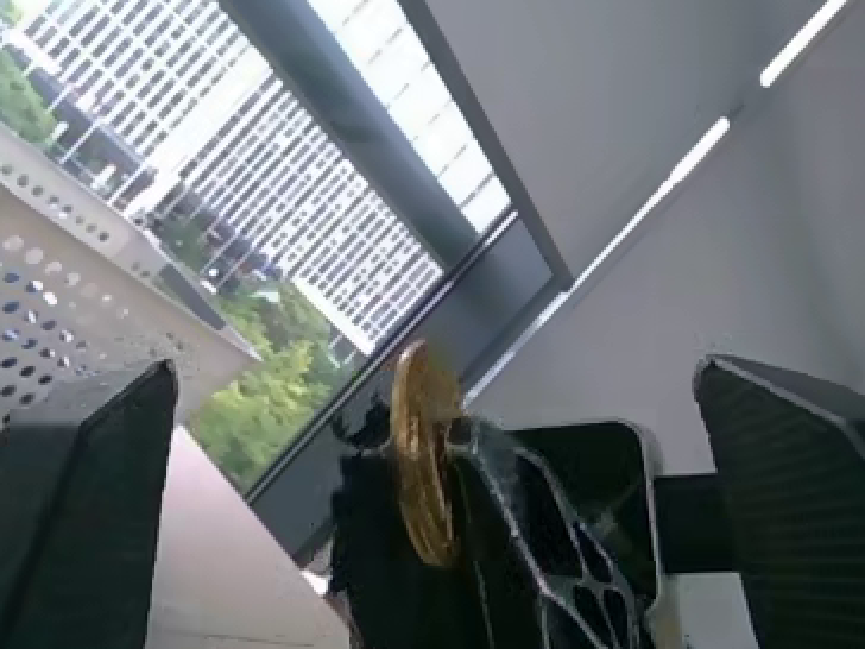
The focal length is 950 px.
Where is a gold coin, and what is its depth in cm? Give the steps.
Pixel: (419, 457)
Endpoints: (422, 559), (429, 345)
Apparent span = sqrt((429 - 422)^2 + (559 - 345)^2) = 214 px
True span: about 2.4 cm
Distance from the camera = focal length * true span / apparent span = 950 * 2.4 / 214 = 10.7 cm
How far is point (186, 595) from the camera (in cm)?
49.1
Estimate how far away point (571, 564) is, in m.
0.108
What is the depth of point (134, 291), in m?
0.454
